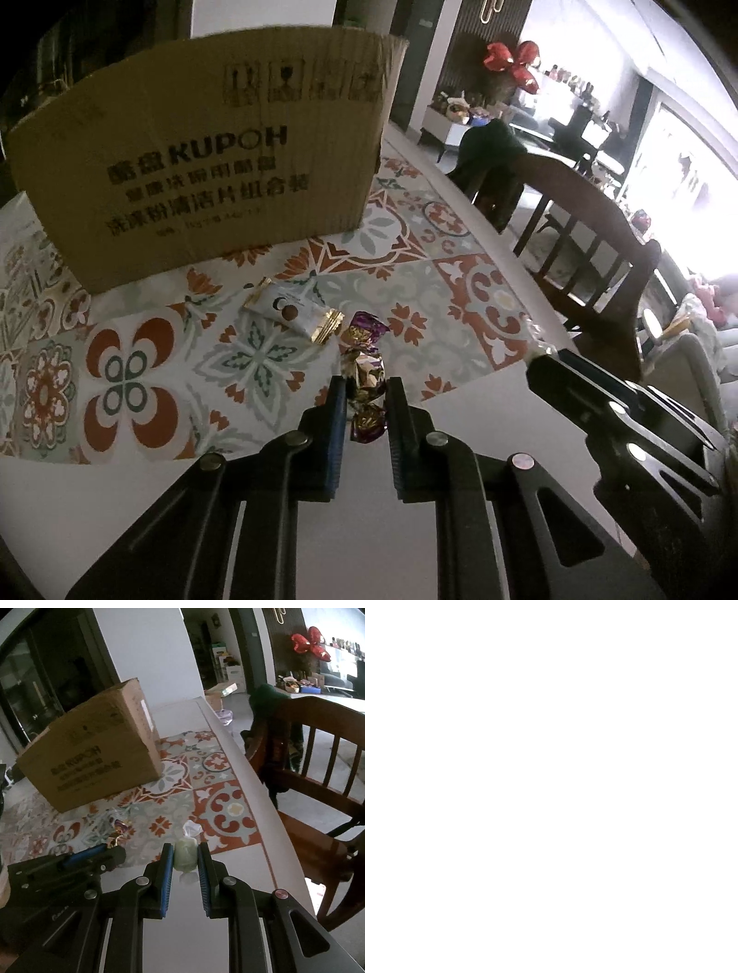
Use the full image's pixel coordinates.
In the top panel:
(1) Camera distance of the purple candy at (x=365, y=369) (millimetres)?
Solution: About 125mm.
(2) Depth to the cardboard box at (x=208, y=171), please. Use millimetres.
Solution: About 124mm.
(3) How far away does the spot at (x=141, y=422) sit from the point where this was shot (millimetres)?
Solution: About 113mm.
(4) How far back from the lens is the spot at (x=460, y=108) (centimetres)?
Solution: About 163.9cm.
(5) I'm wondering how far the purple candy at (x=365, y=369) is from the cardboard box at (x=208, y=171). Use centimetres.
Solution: About 13.4cm.
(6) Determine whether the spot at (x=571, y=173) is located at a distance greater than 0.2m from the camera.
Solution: Yep.
